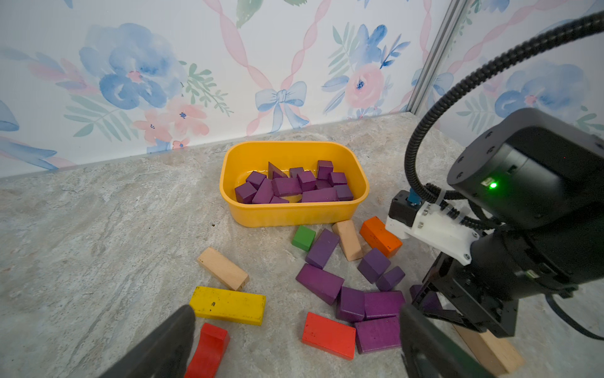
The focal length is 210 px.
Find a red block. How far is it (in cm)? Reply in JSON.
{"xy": [215, 339], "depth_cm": 22.7}
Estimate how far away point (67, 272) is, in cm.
28.4
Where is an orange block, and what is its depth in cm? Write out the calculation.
Position in the image: (328, 335)
Edge pixels: (304, 327), (354, 345)
Size in pixels = sqrt((354 - 304)**2 + (345 - 327)**2) = 53 px
True size ~ 6.0 cm
Depth = focal length * true size / size in pixels = 210 * 6.0 / 53 = 23.8 cm
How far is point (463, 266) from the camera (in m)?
0.197
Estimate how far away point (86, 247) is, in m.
0.310
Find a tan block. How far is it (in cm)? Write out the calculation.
Position in the image: (219, 265)
Edge pixels: (202, 253), (244, 285)
Size in pixels = sqrt((244 - 202)**2 + (285 - 253)**2) = 53 px
True size ~ 7.6 cm
Depth = focal length * true size / size in pixels = 210 * 7.6 / 53 = 30.1 cm
